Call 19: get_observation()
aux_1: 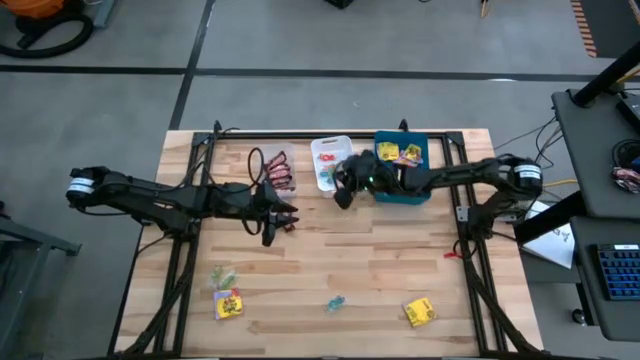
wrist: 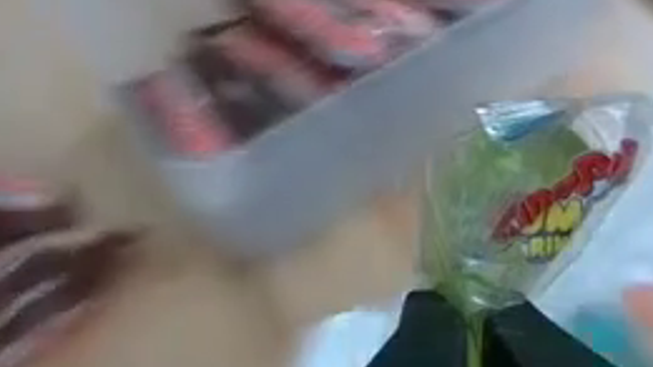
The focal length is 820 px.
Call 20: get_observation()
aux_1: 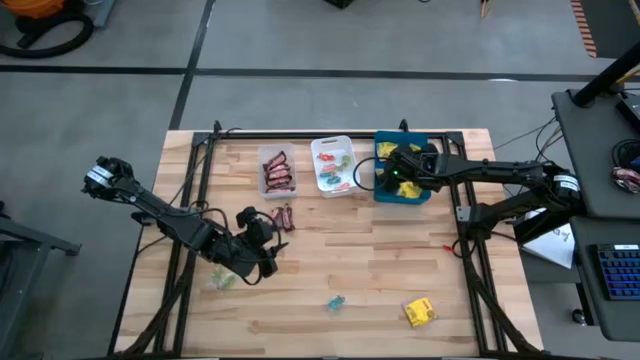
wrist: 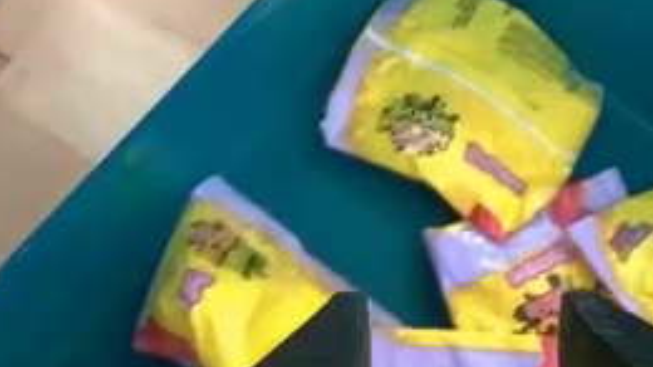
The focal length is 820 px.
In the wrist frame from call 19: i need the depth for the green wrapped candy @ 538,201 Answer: 125 millimetres
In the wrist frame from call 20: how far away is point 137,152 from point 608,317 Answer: 121 millimetres
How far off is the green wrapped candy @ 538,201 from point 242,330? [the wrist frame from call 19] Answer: 175 millimetres
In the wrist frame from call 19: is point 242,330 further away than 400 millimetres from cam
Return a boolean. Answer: false
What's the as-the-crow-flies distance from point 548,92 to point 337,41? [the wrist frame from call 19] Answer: 92 millimetres
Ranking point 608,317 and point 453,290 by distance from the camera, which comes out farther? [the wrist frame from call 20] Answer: point 453,290
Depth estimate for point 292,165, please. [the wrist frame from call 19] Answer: 265 millimetres
